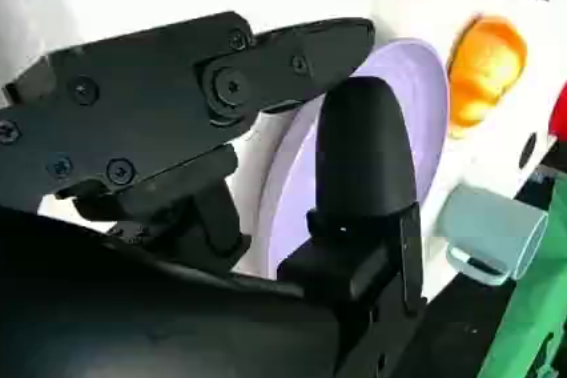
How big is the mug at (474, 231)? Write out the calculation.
Physical span ≈ 11.4 cm
Edges: (439, 217), (534, 255)
Apparent span = sqrt((534 - 439)^2 + (255 - 217)^2) = 102 px
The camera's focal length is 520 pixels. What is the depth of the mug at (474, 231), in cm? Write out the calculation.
Distance = focal length * physical span / apparent span = 520 * 11.4 / 102 = 58.1 cm
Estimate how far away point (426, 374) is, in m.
0.910
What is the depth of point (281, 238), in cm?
31.7
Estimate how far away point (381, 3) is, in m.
0.317
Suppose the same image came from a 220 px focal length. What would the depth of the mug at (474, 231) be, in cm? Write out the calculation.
Distance = focal length * physical span / apparent span = 220 * 11.4 / 102 = 24.6 cm
